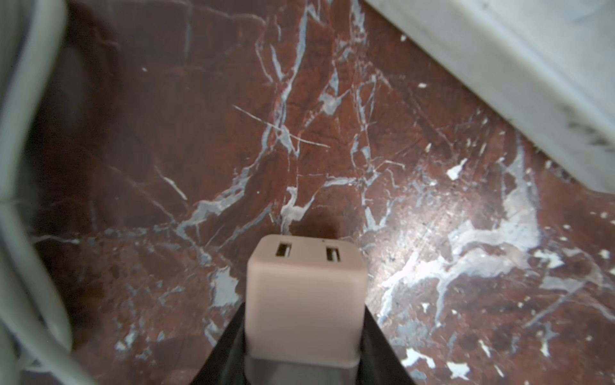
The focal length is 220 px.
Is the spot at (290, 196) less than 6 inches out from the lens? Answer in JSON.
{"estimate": true}
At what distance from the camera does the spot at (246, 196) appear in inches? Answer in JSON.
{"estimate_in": 3.9}
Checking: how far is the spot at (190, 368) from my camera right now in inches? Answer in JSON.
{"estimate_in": 4.7}
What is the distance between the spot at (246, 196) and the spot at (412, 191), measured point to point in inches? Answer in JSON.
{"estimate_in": 2.9}
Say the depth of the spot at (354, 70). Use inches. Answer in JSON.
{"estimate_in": 3.5}
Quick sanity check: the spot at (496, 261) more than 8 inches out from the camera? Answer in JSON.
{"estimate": false}
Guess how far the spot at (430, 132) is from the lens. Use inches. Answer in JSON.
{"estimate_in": 3.6}
